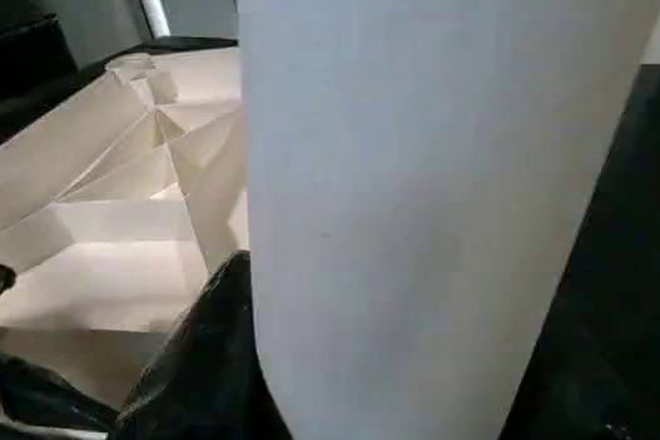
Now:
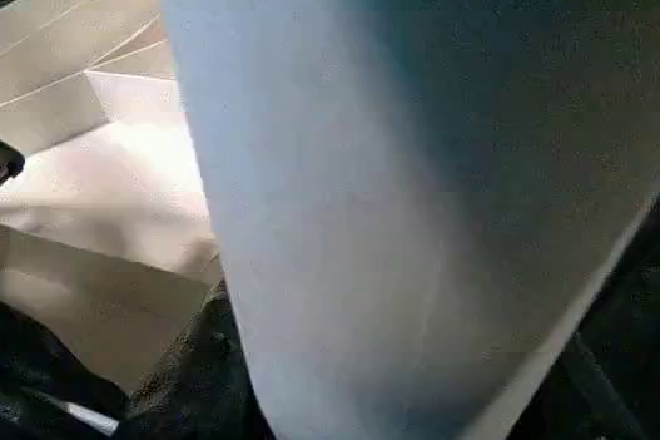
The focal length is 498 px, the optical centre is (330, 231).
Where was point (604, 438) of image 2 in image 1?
on the gripper
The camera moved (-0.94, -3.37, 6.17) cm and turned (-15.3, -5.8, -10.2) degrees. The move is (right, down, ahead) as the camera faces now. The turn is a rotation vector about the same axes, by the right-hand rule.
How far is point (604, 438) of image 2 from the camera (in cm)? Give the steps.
In image 1: it moves with the camera, so can't triangulate
Depth by eye ≈ 6.0 cm
